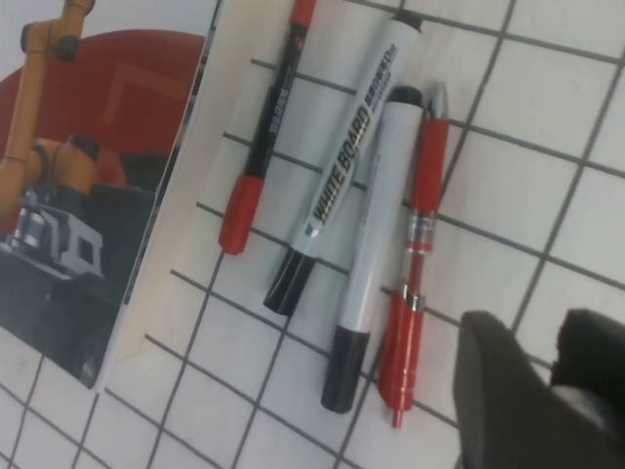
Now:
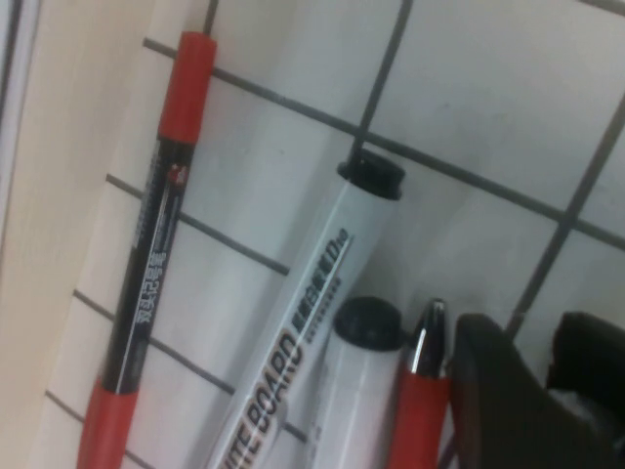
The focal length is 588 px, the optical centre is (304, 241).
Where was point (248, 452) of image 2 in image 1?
[337, 184]
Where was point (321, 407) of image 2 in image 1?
[381, 145]
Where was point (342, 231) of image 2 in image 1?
[392, 45]
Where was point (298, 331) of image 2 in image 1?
[368, 105]
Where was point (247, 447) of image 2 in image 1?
[337, 180]
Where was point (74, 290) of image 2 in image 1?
[224, 132]
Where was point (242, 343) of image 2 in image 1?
[330, 139]
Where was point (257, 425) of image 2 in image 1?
[343, 165]
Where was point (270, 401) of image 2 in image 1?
[351, 149]
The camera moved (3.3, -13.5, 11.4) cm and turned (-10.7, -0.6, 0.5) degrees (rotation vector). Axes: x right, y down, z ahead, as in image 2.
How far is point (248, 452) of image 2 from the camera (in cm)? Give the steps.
Match in image 1: (337, 184)
Lens distortion: small
Without the rotation = (337, 184) rotated by (10.7, 0.6, -0.5) degrees = (344, 69)
Shift in y = 69 - 452 = -383 px
Pixels from centre = 69 - 241 = -172 px
Depth = (focal length * move down - pixels from centre * move ahead) / shift = (588 * (-13.5) - (-172) * 11.4) / (-383) = (-7938 - (-1960.8)) / (-383) = -5977.2 / (-383) = 15.6 cm
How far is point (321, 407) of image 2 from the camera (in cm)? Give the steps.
Match in image 1: (381, 145)
Lens distortion: small
Without the rotation = (381, 145) rotated by (10.7, 0.6, -0.5) degrees = (390, 26)
Shift in y = 26 - 407 = -381 px
Pixels from centre = 26 - 241 = -215 px
Depth = (focal length * move down - pixels from centre * move ahead) / shift = (588 * (-13.5) - (-215) * 11.4) / (-381) = (-7938 - (-2451)) / (-381) = -5487 / (-381) = 14.4 cm
